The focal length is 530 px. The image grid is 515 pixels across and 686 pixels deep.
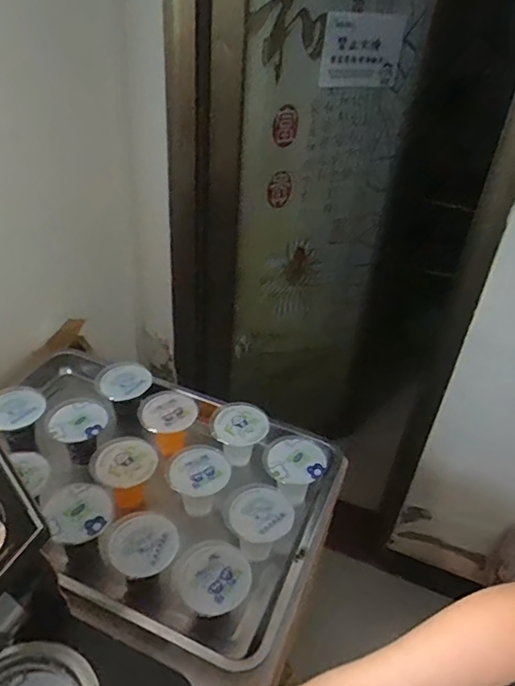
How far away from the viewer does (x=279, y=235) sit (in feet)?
4.918

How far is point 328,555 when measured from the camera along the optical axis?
163.1 cm

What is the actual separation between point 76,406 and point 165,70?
2.246 ft

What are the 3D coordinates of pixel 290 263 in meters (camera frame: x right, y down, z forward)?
(0.095, -0.227, 1.510)

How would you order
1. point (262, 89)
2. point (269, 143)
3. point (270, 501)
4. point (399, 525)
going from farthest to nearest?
1. point (399, 525)
2. point (269, 143)
3. point (262, 89)
4. point (270, 501)

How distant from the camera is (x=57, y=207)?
1.321 metres

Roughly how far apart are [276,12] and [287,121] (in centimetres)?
27.1

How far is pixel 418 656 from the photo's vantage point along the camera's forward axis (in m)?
0.422

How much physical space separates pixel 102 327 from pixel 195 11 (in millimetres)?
804

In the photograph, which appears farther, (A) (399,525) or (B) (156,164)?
(A) (399,525)

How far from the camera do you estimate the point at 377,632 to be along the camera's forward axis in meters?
1.601

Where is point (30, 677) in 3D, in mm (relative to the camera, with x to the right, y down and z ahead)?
(-192, 283, 448)

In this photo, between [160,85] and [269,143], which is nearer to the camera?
[160,85]

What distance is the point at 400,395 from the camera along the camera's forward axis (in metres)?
1.948

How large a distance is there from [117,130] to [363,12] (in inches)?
22.39

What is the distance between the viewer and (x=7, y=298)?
55.28 inches

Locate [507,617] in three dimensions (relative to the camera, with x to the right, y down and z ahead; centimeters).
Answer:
(19.3, 21.2, 40.9)

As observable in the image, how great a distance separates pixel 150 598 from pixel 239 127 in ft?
3.291

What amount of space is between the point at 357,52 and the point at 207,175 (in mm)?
426

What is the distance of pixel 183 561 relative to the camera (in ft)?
2.116

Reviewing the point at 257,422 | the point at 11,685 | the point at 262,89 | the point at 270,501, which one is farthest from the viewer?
the point at 262,89

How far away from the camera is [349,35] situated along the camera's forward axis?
1113 millimetres

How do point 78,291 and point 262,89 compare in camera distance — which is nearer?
point 262,89
